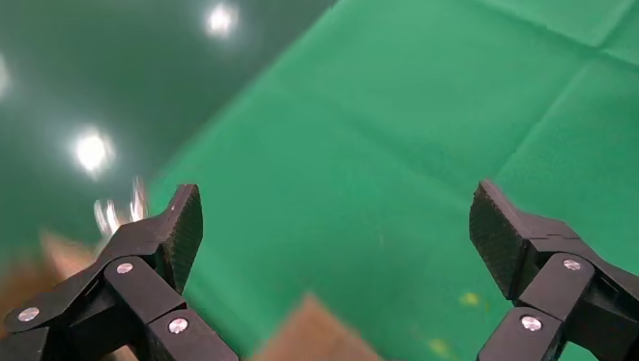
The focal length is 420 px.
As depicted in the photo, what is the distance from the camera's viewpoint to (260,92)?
0.469 metres

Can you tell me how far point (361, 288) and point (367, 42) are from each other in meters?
0.272

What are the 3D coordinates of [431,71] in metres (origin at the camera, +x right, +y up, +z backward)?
(0.122, 0.119, -0.460)

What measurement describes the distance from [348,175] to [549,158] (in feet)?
0.647

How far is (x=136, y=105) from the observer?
480mm

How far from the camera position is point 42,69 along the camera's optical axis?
508 millimetres

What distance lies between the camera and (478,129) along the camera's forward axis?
43.4 cm

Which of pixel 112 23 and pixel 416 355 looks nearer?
pixel 416 355

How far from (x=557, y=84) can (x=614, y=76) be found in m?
0.057

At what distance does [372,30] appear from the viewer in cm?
48.4

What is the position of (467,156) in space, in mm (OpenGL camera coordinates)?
(148, 24, -425)

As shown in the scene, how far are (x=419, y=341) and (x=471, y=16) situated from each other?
1.165 ft

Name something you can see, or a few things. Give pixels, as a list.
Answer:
- box (307,333)

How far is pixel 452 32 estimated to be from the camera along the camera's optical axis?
47.4 centimetres

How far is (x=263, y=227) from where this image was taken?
1.370ft

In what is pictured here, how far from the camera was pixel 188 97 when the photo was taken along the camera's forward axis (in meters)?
0.475
